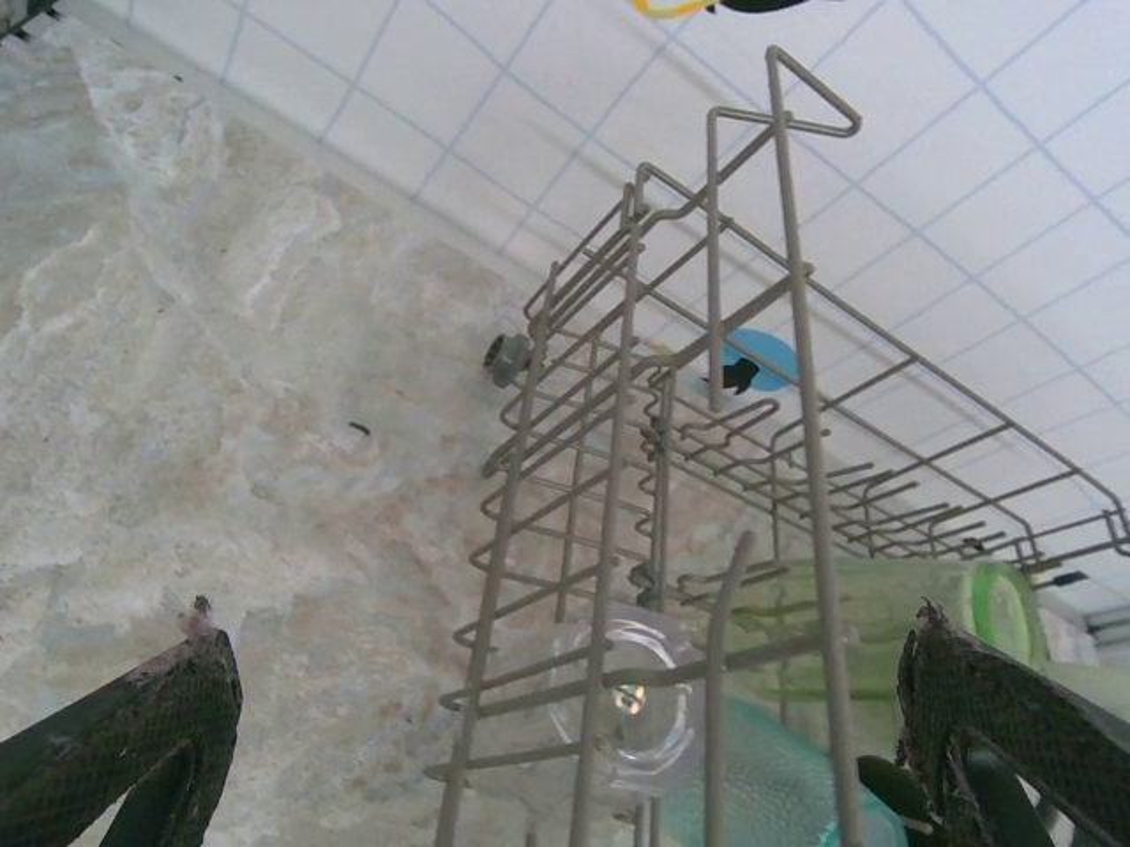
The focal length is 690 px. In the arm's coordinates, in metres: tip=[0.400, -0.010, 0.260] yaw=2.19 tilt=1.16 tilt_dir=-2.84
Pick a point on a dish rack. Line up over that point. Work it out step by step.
Dish rack: at (578, 521)
Where the gripper would land: (211, 801)
Gap right in the picture ≈ 0.177 m
Gap up in the picture ≈ 0.165 m
Picture right, in the arm's axes = (cos(yaw), sin(yaw)) = (cos(2.19), sin(2.19)) = (-0.580, 0.814)
Picture up, in the arm's axes = (-sin(yaw), cos(yaw)) = (-0.814, -0.580)
Move = gap right × picture right + gap up × picture up = 0.177 × (-0.580, 0.814) + 0.165 × (-0.814, -0.580) = (-0.237, 0.048) m
New position = tip + move = (0.400, -0.010) + (-0.237, 0.048) = (0.163, 0.038) m
Distance to move = √((-0.237)² + 0.048²) = 0.242 m
Lined up before moving (within 0.02 m)? 0.242 ≥ 0.02, so no
